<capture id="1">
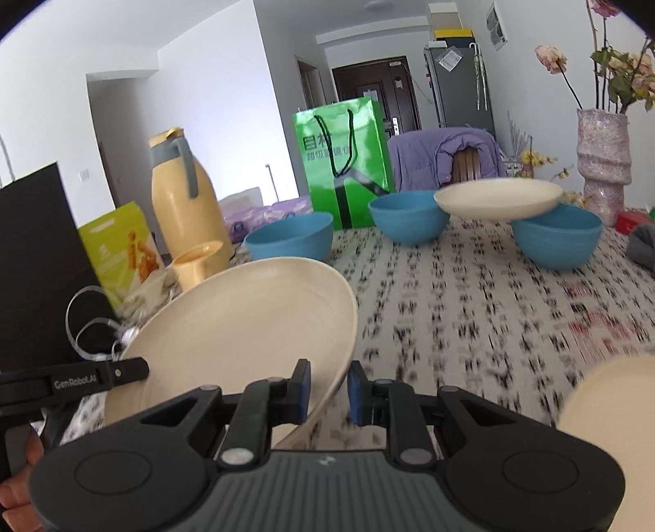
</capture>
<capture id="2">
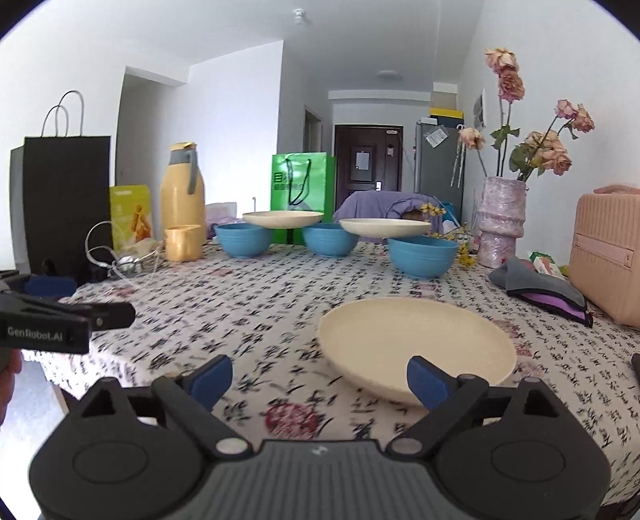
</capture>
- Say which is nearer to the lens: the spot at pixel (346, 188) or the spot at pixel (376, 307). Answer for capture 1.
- the spot at pixel (376, 307)
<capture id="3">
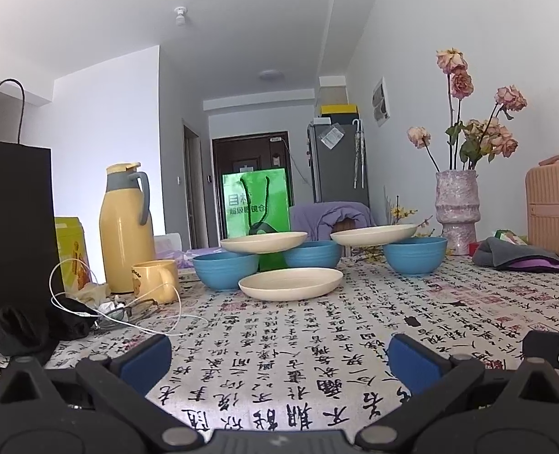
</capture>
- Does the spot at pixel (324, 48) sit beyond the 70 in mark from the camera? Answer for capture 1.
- yes
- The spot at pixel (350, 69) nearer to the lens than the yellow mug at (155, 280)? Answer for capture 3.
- no
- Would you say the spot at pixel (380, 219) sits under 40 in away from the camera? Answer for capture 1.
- yes
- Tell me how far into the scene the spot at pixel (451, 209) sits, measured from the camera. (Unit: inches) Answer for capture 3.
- about 33.3 in
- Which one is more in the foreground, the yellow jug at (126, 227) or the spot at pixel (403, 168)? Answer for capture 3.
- the yellow jug at (126, 227)
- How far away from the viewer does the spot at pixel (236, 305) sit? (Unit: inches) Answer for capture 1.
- about 8.7 in
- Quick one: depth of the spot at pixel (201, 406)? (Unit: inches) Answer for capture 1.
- about 3.0 in
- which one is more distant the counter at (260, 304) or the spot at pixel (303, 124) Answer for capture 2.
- the spot at pixel (303, 124)
